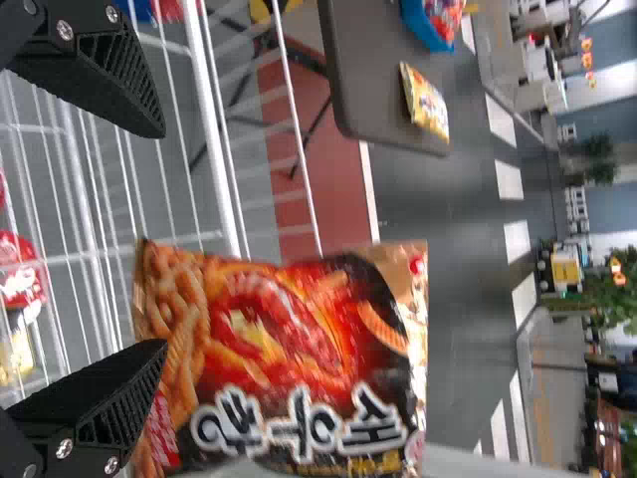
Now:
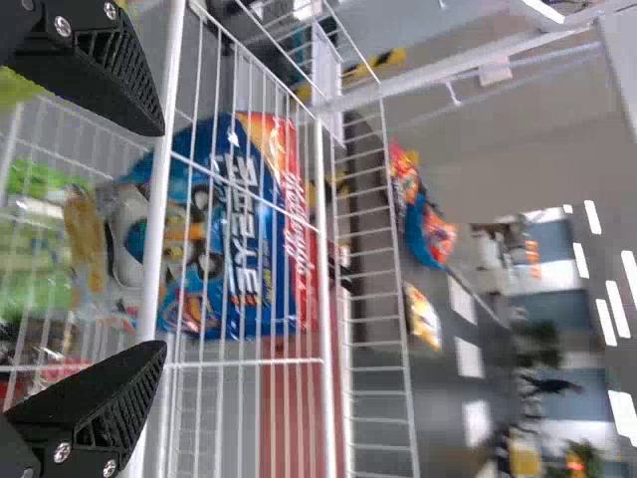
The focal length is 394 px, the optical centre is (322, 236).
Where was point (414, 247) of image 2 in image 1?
[411, 21]
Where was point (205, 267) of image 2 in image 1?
out of view
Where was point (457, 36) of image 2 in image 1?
out of view
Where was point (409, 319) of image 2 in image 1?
[409, 106]
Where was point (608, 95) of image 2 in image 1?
out of view
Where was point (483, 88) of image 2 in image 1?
out of view
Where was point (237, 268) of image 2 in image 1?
out of view
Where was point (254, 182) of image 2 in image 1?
out of view
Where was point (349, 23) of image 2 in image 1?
out of view
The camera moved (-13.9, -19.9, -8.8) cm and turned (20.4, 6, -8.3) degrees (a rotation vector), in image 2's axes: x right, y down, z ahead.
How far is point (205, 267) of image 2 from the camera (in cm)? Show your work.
Same point in image 1: out of view, so can't triangulate
Estimated depth ≈ 43.6 cm
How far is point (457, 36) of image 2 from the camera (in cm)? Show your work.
Same point in image 1: out of view, so can't triangulate
Estimated depth ≈ 181.5 cm
